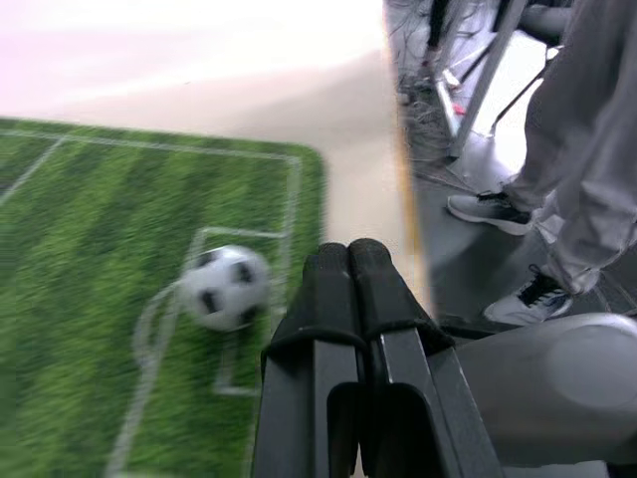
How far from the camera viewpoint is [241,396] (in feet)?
0.346

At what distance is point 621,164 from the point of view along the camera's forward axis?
2.361ft

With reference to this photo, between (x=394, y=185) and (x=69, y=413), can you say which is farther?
(x=394, y=185)

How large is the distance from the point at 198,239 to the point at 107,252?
0.032m

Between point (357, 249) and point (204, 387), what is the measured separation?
5.7 centimetres

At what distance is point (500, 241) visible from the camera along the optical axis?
1103mm

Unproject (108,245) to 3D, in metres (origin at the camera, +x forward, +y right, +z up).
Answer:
(0.142, -0.076, -0.002)

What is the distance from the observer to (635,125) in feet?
2.201

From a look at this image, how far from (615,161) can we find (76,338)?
2.929 feet

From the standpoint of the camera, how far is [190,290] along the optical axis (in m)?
0.110

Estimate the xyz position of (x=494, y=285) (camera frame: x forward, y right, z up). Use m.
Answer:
(1.000, 0.450, -0.115)

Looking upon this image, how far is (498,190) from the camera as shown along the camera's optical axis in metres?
1.206

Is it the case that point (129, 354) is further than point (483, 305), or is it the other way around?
point (483, 305)

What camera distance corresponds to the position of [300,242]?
0.147m

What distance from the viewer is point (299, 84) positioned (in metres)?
0.250

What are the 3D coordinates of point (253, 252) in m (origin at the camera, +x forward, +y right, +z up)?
(0.142, -0.023, -0.004)

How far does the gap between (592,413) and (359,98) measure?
0.848 feet

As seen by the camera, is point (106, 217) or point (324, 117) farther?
point (324, 117)

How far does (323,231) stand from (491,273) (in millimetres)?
989

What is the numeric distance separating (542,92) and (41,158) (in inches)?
37.04

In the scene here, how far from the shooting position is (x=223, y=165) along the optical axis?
0.179m

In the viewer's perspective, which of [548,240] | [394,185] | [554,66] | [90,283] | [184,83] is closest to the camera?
[90,283]

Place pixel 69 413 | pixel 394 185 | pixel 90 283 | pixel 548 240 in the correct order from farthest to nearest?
pixel 548 240 → pixel 394 185 → pixel 90 283 → pixel 69 413
